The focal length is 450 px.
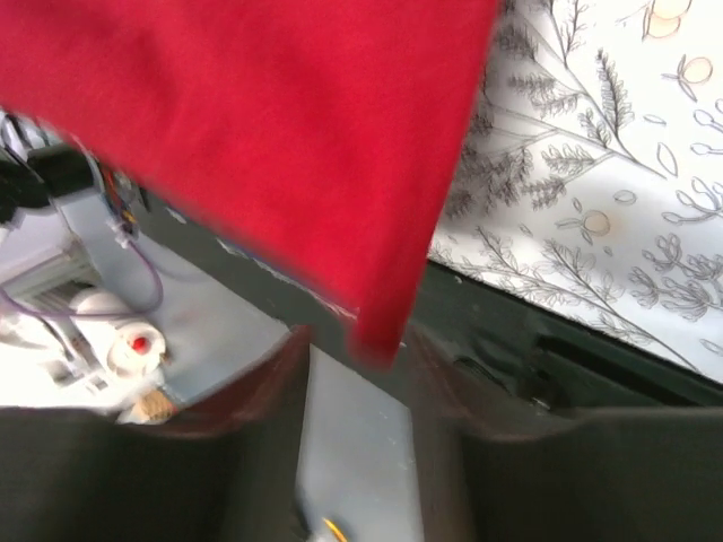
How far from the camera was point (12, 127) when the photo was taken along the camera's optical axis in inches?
19.61

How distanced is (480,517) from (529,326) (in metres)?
0.15

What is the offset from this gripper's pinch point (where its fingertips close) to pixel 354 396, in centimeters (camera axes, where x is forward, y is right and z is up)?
(20.0, -0.5, -7.6)

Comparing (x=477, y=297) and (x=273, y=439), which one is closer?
(x=273, y=439)

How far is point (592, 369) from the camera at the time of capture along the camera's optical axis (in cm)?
19.1

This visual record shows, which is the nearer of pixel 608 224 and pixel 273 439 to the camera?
pixel 273 439

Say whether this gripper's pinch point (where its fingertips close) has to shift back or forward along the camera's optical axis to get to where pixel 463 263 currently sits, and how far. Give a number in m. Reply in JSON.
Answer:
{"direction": "forward", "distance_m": 0.065}

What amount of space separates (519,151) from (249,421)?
0.15 metres

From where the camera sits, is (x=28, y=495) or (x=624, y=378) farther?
(x=624, y=378)

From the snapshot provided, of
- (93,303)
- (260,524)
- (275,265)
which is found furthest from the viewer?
(93,303)

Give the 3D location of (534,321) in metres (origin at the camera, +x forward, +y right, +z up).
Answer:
(0.202, 0.079, -0.021)

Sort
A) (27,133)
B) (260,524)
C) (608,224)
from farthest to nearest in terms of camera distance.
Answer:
(27,133), (608,224), (260,524)

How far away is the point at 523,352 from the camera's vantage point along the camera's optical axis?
21.5cm

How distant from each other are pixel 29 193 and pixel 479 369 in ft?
1.48

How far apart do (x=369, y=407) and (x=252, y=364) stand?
0.582 feet

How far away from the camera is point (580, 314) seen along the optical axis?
0.18 metres

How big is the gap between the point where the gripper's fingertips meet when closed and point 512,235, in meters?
0.09

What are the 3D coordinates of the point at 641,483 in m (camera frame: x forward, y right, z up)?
(0.031, 0.020, -0.015)

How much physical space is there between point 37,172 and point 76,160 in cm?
3.9

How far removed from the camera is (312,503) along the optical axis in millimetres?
540

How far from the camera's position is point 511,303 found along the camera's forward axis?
206 mm

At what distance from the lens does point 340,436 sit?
0.40 m

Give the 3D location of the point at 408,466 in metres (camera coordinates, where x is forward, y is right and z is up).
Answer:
(0.343, 0.036, -0.148)

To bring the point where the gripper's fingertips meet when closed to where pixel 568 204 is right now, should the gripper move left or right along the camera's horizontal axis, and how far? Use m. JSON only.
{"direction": "right", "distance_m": 0.079}

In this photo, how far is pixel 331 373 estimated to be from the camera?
35.8 cm

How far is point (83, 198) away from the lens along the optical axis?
623 mm

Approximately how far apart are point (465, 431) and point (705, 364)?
5.73 inches
